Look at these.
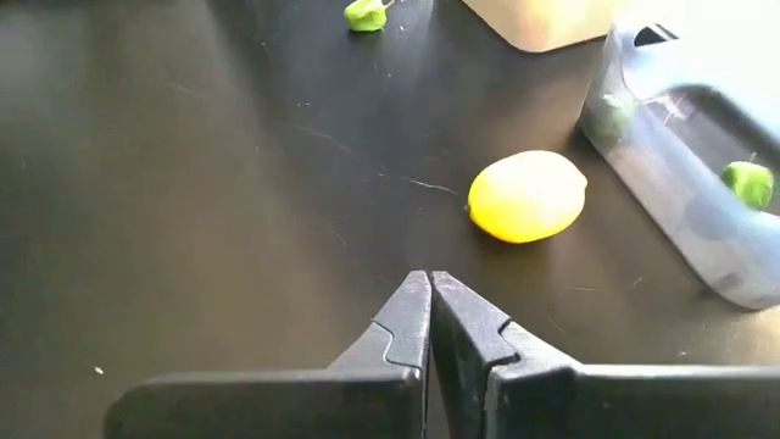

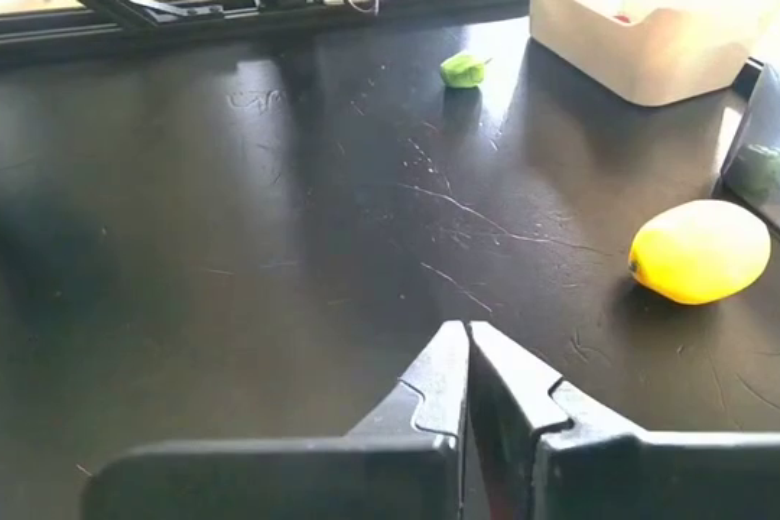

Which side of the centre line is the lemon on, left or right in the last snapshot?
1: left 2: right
2
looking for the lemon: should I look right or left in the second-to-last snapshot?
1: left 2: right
2
